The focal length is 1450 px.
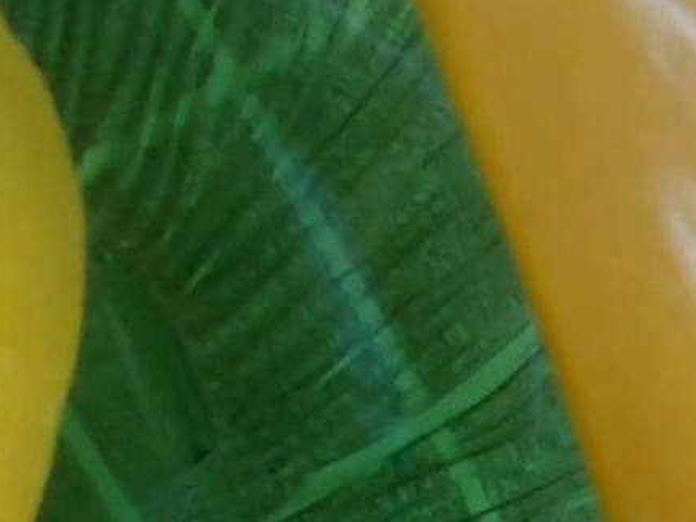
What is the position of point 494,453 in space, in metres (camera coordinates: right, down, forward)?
(0.020, 0.026, 0.198)

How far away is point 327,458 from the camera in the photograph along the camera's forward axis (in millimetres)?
191

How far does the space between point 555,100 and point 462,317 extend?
0.119 m

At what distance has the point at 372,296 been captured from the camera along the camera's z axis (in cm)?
19.4

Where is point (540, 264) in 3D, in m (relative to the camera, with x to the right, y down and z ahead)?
(0.011, 0.000, 0.084)

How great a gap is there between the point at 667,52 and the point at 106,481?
0.122 meters

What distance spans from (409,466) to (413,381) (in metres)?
0.011

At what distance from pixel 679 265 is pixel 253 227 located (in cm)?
11.4

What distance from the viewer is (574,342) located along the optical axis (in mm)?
85

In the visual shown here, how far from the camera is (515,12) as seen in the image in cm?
7.9

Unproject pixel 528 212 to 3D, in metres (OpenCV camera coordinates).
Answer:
(0.010, -0.003, 0.083)

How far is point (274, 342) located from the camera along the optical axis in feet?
0.622

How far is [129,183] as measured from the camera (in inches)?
7.31

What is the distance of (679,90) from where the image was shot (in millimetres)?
77

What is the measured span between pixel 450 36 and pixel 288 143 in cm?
10.9

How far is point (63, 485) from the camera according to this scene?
0.593 ft

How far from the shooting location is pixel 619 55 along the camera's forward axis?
0.077 m
